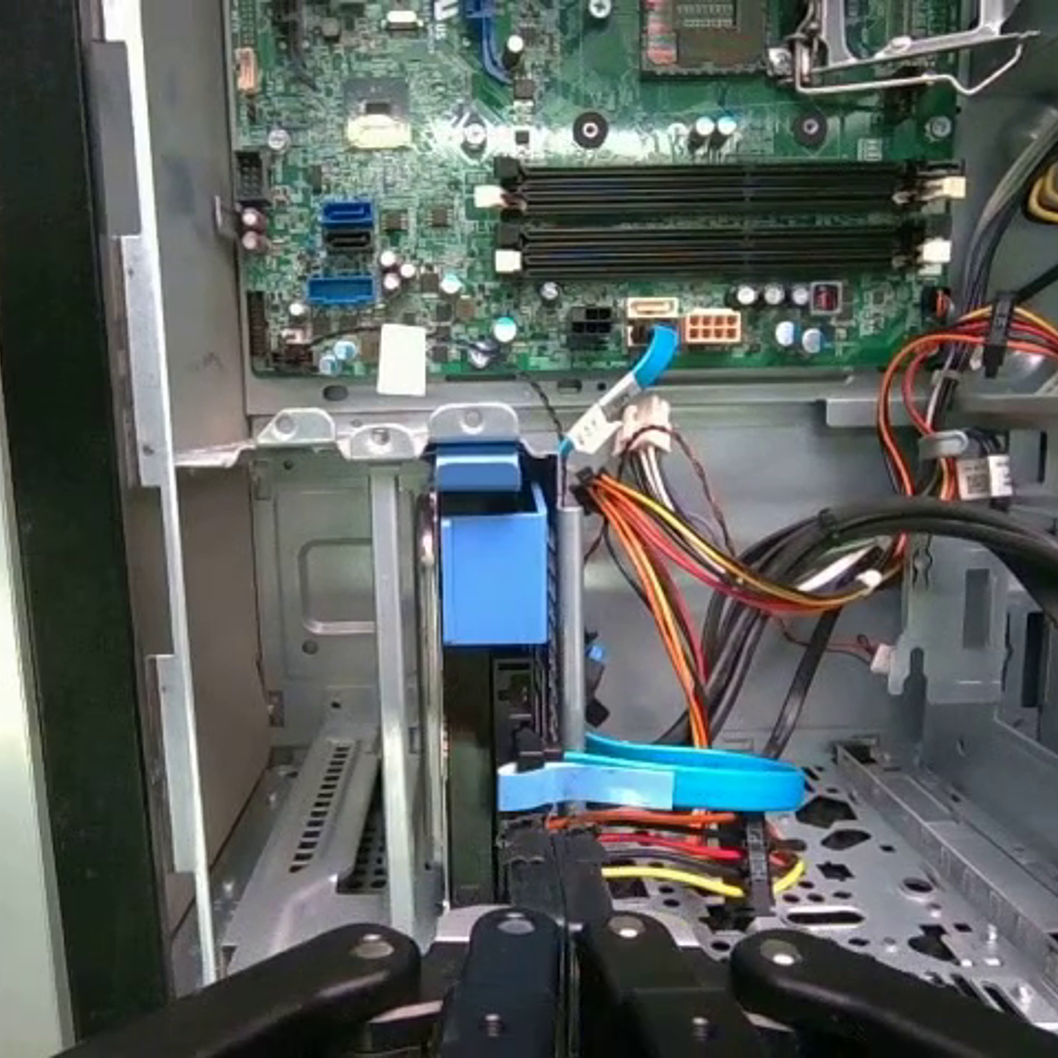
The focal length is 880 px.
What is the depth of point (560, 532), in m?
0.186
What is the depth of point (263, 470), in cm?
33.0
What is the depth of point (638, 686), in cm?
34.5
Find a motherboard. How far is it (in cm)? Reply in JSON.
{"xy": [589, 177], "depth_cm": 29.7}
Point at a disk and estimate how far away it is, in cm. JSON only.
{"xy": [492, 567], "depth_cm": 17.6}
